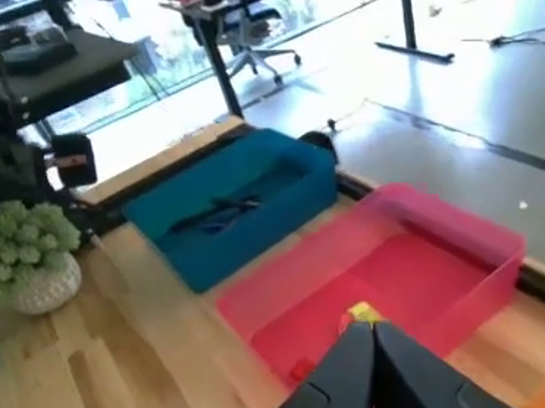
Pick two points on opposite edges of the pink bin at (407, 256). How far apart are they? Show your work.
Physical size ≈ 26.1 cm
Edges: (269, 364), (488, 222)
Size in pixels = √((488 − 269)² + (364 − 222)²) = 261 px
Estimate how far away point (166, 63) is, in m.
3.355
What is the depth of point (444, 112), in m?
2.681
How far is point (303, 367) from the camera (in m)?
0.462
